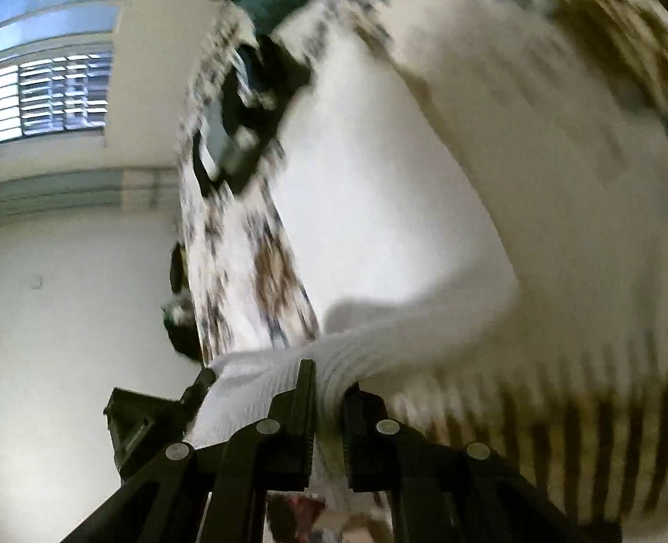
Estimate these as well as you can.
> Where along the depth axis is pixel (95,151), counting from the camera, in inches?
Approximately 63 in
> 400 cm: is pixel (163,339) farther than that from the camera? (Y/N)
N
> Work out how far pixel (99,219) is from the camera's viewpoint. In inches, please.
Approximately 76 in
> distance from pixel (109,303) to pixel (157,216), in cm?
Approximately 88 cm
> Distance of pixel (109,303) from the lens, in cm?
Approximately 179 cm
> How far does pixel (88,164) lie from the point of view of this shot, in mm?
Approximately 1643 mm
